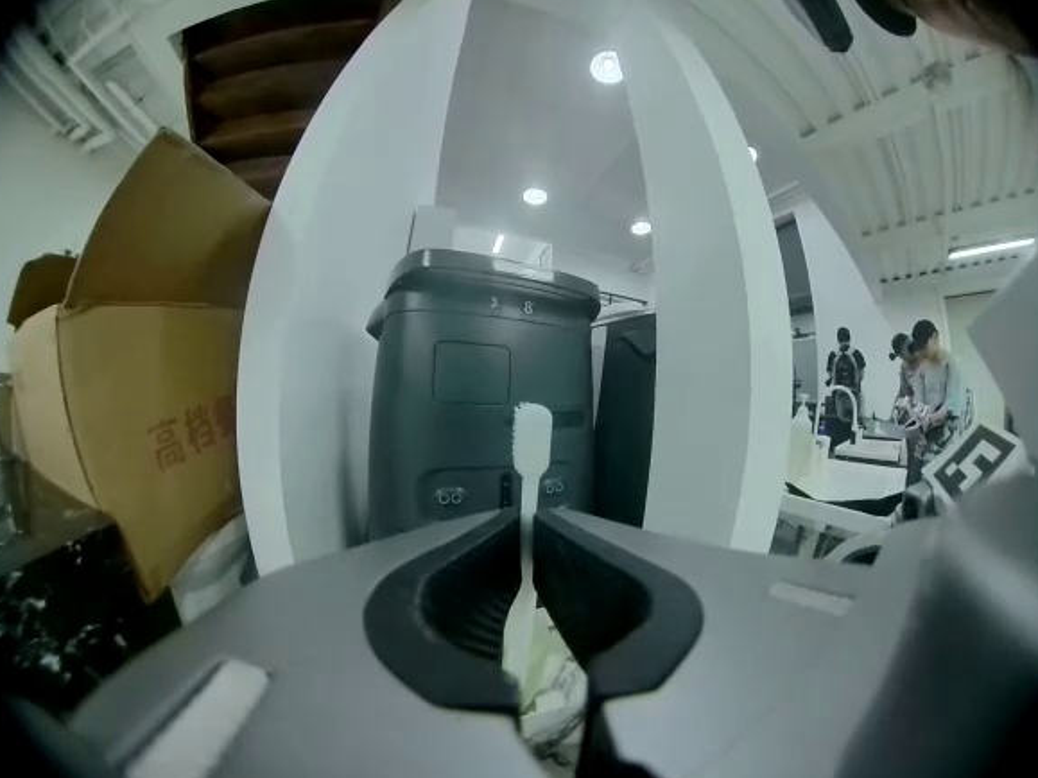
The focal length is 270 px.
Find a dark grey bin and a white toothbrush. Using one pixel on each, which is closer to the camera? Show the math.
Dark grey bin: pixel (467, 379), depth: about 52.1 cm
White toothbrush: pixel (531, 440), depth: about 10.5 cm
Comparison: 10.5 < 52.1
Closer: white toothbrush
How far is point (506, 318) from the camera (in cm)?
55.3
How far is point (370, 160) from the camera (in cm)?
58.2
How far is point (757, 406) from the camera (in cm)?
37.5
